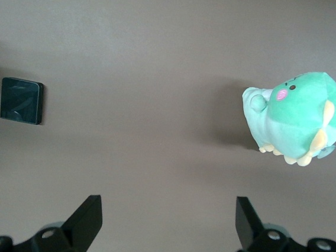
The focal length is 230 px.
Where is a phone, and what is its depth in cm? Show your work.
Position in the image: (21, 100)
Opposite edges: (20, 121), (23, 80)
Size in pixels = sqrt((23 - 20)^2 + (121 - 80)^2) = 41 px
Physical size ≈ 8.2 cm
Depth = focal length * physical size / size in pixels = 230 * 8.2 / 41 = 46.0 cm
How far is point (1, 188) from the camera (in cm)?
49.0
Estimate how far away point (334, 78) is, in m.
0.461
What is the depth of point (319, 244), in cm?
9.6
